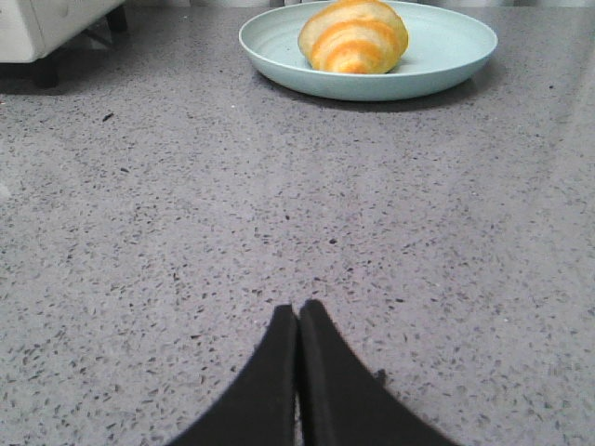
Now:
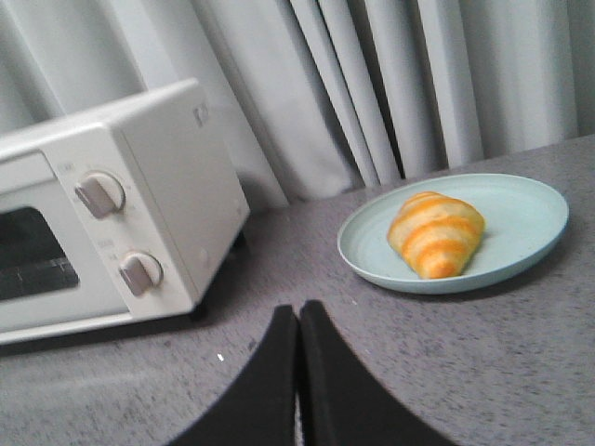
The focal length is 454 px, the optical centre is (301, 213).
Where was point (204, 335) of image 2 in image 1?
[49, 102]
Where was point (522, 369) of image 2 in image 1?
[414, 171]
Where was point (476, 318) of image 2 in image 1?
[377, 126]
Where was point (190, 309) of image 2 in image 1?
[29, 59]
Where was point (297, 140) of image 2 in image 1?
out of view
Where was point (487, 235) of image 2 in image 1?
[405, 62]
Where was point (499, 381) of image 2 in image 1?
[388, 178]
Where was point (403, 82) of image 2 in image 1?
out of view
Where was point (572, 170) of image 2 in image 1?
[502, 27]
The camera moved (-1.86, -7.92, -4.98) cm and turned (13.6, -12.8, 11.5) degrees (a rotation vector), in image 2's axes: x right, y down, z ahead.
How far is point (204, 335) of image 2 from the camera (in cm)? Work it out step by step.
Same point in image 1: (49, 102)
Lens distortion: small
With the camera's turn undone = (49, 102) rotated by (-13.6, 12.8, -11.5) degrees = (167, 254)
Parallax in y = 254 - 335 = -81 px
Pixels from centre = 254 - 213 = 41 px
Depth = (focal length · move down - pixels from centre · move ahead) / parallax = (454 · (-7.92) - 41 · (-4.98)) / (-81) = (-3595.68 - (-204.18)) / (-81) = -3391.5 / (-81) = 41.9 cm
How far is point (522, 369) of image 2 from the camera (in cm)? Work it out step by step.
Same point in image 1: (414, 171)
Lens distortion: small
With the camera's turn undone = (414, 171) rotated by (-13.6, 12.8, -11.5) degrees = (529, 246)
Parallax in y = 246 - 369 = -123 px
Pixels from centre = 246 - 213 = 33 px
Depth = (focal length · move down - pixels from centre · move ahead) / parallax = (454 · (-7.92) - 33 · (-4.98)) / (-123) = (-3595.68 - (-164.34)) / (-123) = -3431.34 / (-123) = 27.9 cm
